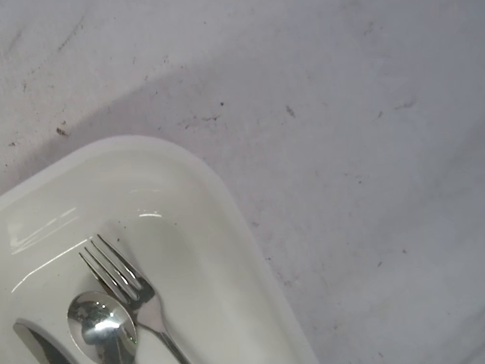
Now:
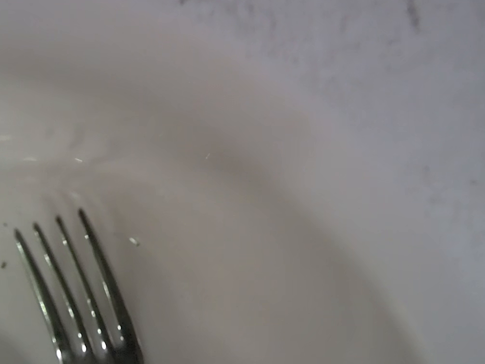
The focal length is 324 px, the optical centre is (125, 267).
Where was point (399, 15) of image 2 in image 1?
[286, 113]
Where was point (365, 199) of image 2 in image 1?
[289, 191]
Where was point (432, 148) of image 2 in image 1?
[320, 163]
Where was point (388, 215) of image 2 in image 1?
[304, 196]
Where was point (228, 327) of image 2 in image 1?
[228, 261]
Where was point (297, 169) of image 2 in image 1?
[250, 183]
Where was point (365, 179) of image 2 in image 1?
[287, 182]
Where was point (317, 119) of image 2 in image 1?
[256, 161]
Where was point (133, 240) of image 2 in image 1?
[176, 224]
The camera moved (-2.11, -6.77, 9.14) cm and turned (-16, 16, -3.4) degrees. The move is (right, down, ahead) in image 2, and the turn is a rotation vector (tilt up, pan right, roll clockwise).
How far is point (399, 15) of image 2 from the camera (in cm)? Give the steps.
In image 1: (286, 113)
Lens distortion: small, but non-square pixels can throw off triangulation
Depth ≈ 7.9 cm
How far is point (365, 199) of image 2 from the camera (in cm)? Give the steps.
In image 1: (289, 191)
Lens distortion: small, but non-square pixels can throw off triangulation
Depth ≈ 8.6 cm
